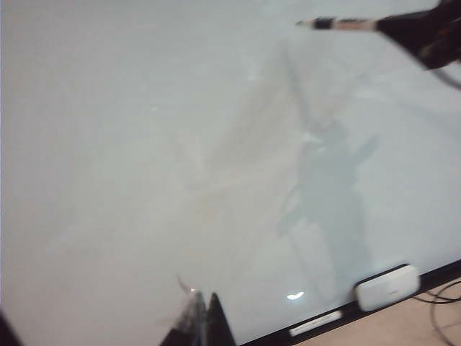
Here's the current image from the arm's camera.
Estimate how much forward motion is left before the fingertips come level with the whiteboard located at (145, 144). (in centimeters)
39.8 cm
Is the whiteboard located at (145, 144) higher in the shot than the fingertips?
yes
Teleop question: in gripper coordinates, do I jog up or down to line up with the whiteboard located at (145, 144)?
down
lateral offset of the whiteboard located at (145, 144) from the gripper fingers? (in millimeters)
left: 136 mm
